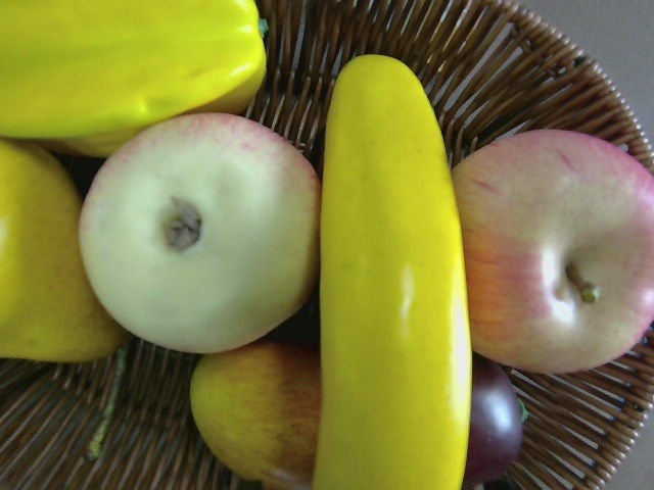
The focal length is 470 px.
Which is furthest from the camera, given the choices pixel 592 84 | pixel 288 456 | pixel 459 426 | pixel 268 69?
pixel 268 69

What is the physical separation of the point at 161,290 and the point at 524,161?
0.365ft

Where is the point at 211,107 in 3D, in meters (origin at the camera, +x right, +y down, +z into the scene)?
(-0.037, -0.043, 0.151)

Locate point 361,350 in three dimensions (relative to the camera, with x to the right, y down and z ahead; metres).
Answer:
(0.008, 0.026, 0.117)

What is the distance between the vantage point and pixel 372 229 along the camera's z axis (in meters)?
0.124

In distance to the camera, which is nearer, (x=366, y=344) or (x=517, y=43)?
(x=366, y=344)

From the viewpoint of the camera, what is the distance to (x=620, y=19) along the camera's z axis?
22.5 cm

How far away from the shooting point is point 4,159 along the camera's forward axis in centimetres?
14.2

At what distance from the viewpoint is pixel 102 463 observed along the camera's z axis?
183mm

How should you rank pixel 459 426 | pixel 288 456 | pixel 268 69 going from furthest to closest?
pixel 268 69
pixel 288 456
pixel 459 426

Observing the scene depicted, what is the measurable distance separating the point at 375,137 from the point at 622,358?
0.138 m

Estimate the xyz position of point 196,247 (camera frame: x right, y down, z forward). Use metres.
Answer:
(-0.037, 0.001, 0.131)

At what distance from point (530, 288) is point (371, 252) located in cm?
5.2

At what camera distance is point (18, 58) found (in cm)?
13.7

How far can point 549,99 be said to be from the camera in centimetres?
19.0

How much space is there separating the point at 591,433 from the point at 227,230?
6.41 inches

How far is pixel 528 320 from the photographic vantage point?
0.140 m

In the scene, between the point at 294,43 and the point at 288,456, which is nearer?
the point at 288,456

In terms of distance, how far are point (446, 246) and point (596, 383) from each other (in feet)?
0.388

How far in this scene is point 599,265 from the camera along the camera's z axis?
14.0cm

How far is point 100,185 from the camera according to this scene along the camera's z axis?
134 mm

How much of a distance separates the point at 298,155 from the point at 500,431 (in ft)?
0.375
